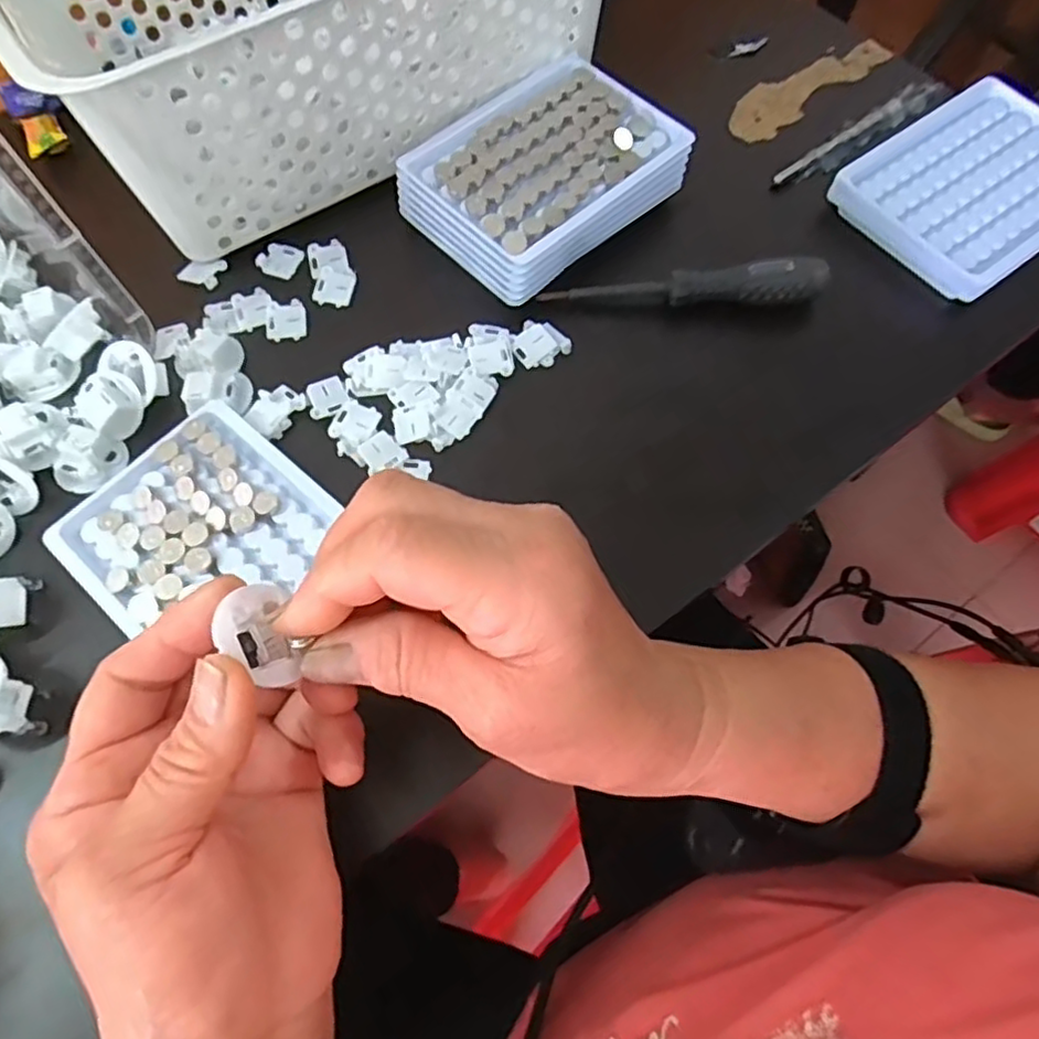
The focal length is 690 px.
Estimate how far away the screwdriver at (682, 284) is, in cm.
35.1
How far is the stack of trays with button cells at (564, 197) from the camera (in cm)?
37.2
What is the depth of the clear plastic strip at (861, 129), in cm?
40.8
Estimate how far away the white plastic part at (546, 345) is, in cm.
34.9
